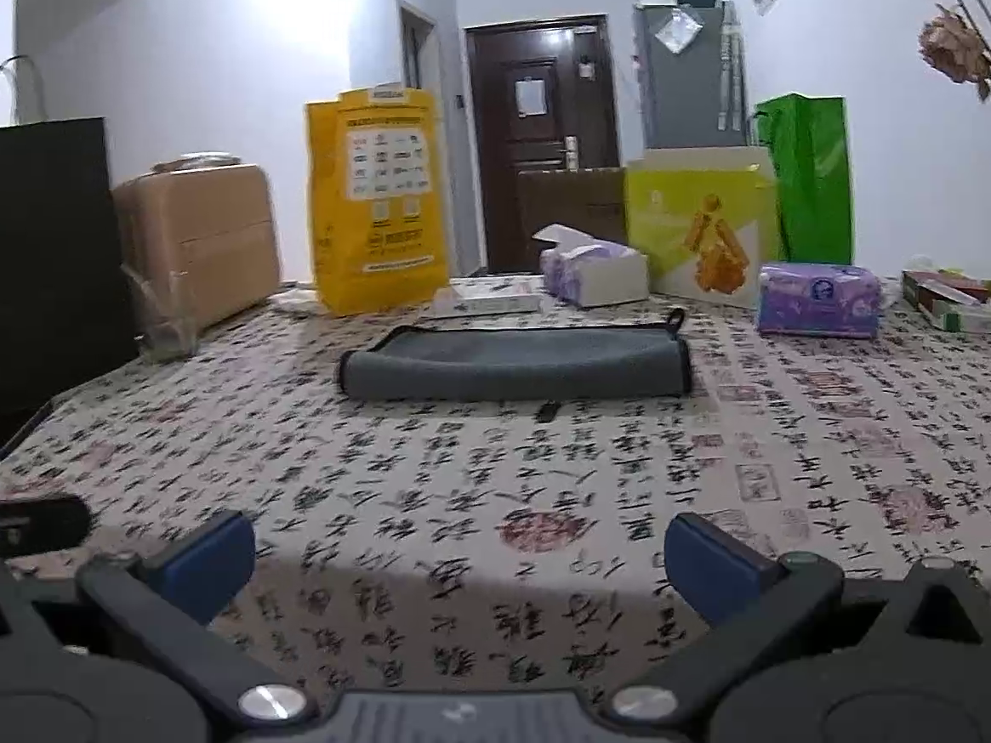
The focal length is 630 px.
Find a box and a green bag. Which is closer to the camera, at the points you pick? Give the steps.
Box: pixel (585, 271), depth ≈ 77.1 cm
Green bag: pixel (802, 133), depth ≈ 68.0 cm
Comparison: 68.0 < 77.1
Closer: green bag
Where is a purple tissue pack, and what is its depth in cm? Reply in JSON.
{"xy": [802, 297], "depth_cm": 58.1}
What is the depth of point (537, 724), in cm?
5.3
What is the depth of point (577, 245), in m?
0.809
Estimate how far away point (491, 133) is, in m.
5.061
